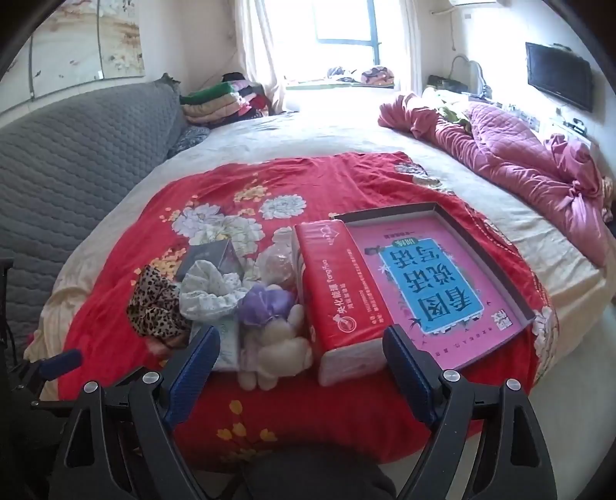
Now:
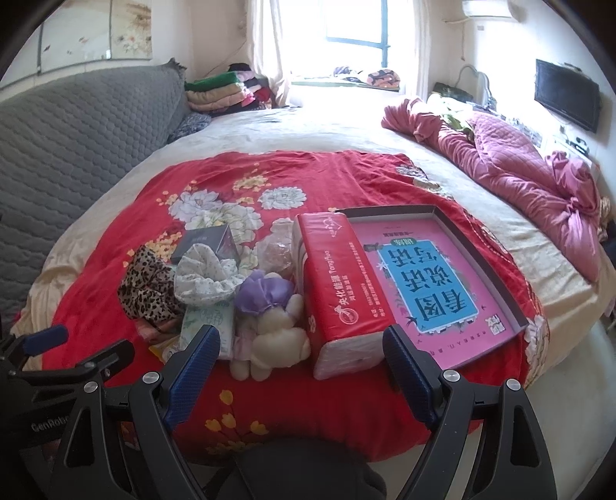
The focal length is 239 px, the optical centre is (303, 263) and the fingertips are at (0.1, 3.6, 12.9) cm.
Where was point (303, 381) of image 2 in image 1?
[308, 388]
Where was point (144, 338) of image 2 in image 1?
[154, 354]
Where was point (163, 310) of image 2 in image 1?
[170, 327]
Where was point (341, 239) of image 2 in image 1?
[338, 246]
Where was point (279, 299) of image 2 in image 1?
[280, 310]
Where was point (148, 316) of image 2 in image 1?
[156, 333]
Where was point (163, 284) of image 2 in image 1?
[168, 301]
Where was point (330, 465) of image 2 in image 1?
[336, 469]
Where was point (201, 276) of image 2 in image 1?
[204, 292]
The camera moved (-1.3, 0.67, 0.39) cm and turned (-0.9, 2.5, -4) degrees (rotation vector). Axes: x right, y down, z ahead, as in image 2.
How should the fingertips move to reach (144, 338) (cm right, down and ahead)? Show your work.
In image 1: (154, 354)
Lens distortion: too large to triangulate
Estimated depth ≈ 21.4 cm
Right of the camera ≈ -17.8 cm
Down from the camera ≈ 8.4 cm
From the fingertips = (right, down, depth) - fingertips = (-17.8, 8.4, 21.4) - (0.1, 3.6, 12.9) = (-17.9, 4.8, 8.5) cm
Is that point where the fingertips would close? no
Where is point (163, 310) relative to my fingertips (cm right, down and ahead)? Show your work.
In image 1: (170, 327)
Lens distortion: significant, but it mostly cancels in the depth
With the camera's turn undone = (170, 327) rotated by (0.9, -2.5, 4) degrees = (152, 315)
Shift in x = 152 - 163 = -11 px
Pixels from centre = 152 - 303 = -151 px
Depth = (focal length * move right - pixels from centre * move ahead) / shift = (239 * (-1.3) - (-151) * 0.39) / (-11) = (-310.7 - (-58.89)) / (-11) = -251.81 / (-11) = 22.9 cm
Right of the camera ≈ -15.6 cm
Down from the camera ≈ 5.3 cm
From the fingertips = (right, down, depth) - fingertips = (-15.6, 5.3, 22.9) - (0.1, 3.6, 12.9) = (-15.7, 1.7, 10.0) cm
Is that point where the fingertips would close? no
